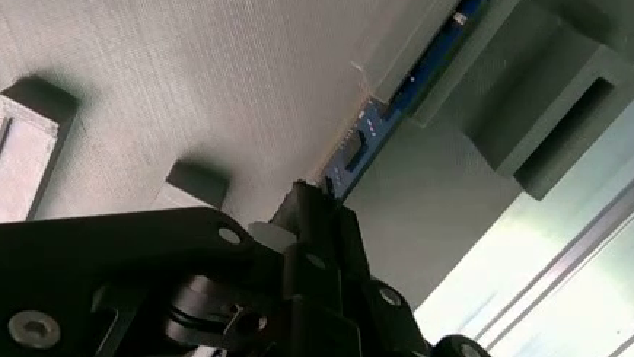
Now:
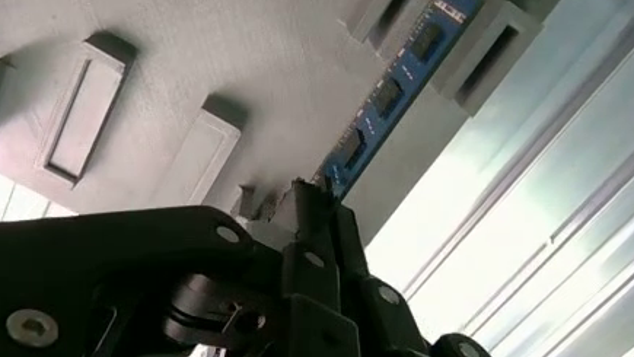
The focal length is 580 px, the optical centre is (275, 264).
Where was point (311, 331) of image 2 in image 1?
on the gripper
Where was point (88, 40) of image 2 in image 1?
[8, 90]
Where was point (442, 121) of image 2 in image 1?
[489, 193]
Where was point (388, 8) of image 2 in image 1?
[426, 51]
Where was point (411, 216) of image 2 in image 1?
[443, 306]
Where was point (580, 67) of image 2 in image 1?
out of view
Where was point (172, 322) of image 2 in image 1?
on the gripper
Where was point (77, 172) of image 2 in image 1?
hidden
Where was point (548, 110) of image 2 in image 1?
[630, 177]
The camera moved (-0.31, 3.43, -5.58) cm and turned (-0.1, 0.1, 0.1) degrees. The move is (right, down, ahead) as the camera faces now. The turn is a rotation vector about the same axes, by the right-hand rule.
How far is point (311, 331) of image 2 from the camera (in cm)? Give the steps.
Same point in image 1: it moves with the camera, so can't triangulate
Estimated depth ≈ 9.5 cm
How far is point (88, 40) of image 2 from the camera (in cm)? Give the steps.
Same point in image 1: (8, 90)
Lens distortion: small
Corrected for the turn = (8, 90) rotated by (0.1, -0.1, -0.1) degrees = (6, 89)
Disparity in x = 6 − 88 = -82 px
Pixels from centre = 6 − 275 = -269 px
Depth = (focal length × move right − pixels from centre × move ahead) ÷ disparity = (580 × (-0.31) − (-269) × (-5.58)) ÷ (-82) = (-179.8 − 1501.02) ÷ (-82) = -1680.82 ÷ (-82) = 20.5 cm
